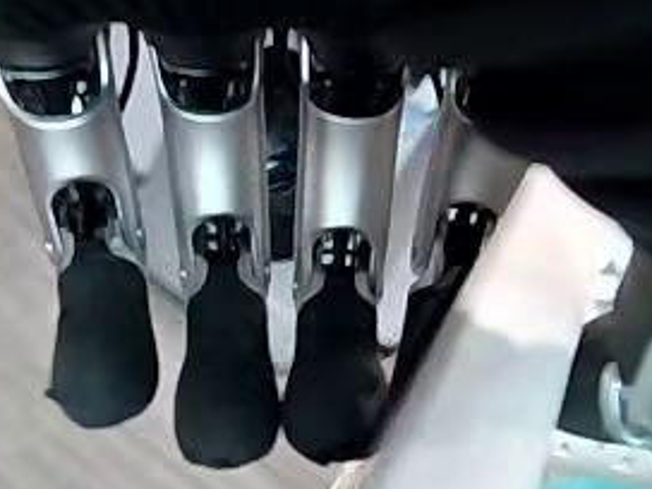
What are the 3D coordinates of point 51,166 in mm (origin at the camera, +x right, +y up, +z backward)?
(-43, 12, -119)

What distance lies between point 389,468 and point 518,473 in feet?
0.05

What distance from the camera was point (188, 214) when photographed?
129 millimetres

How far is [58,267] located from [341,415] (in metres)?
0.05

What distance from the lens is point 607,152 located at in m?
0.07

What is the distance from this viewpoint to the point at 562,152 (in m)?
0.07

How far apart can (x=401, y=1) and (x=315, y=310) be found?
0.06m

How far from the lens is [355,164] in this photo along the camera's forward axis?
116mm

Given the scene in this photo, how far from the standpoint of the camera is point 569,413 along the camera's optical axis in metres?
0.11

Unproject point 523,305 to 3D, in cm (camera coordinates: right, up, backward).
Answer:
(2.8, -0.9, -10.6)

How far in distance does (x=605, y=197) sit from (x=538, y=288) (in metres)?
0.04

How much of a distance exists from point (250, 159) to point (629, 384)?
66 mm

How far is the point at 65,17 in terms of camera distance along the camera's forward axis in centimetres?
8.1

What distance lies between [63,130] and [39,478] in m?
0.93

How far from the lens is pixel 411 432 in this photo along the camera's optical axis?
0.09 metres

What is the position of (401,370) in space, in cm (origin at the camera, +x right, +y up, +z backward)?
(1.1, -1.9, -10.8)

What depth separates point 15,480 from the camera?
2.941 ft

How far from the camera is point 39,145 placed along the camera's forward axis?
0.385ft
